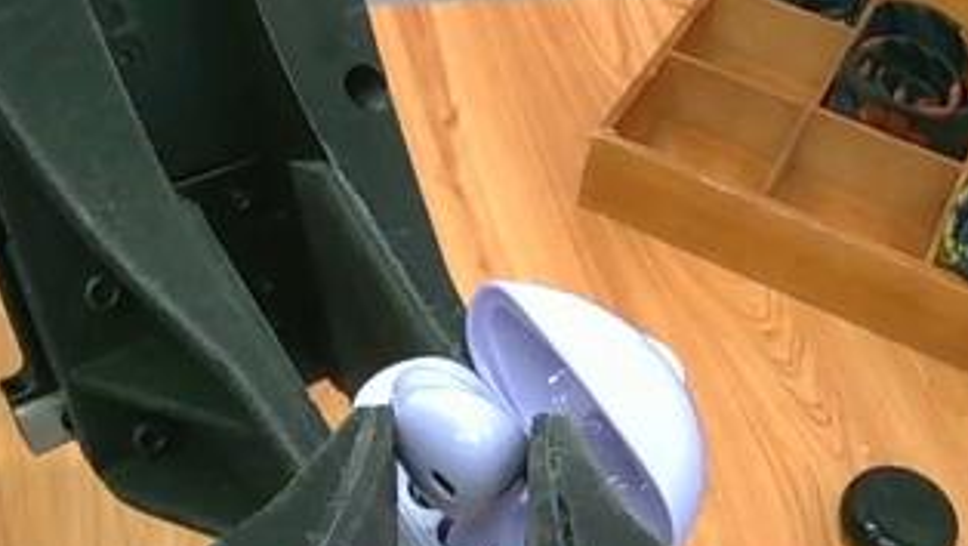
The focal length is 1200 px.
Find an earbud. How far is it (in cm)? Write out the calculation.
Position in the image: (457, 439)
Edge pixels: (396, 383), (505, 492)
Size in pixels = √((505 - 396)² + (492 - 383)²) = 154 px
Real size ≈ 2.2 cm
Distance from the camera = focal length · real size / size in pixels = 1200 · 2.2 / 154 = 17.1 cm
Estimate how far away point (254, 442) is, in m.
0.19
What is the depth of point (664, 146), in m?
0.66
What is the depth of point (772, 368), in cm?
56.9
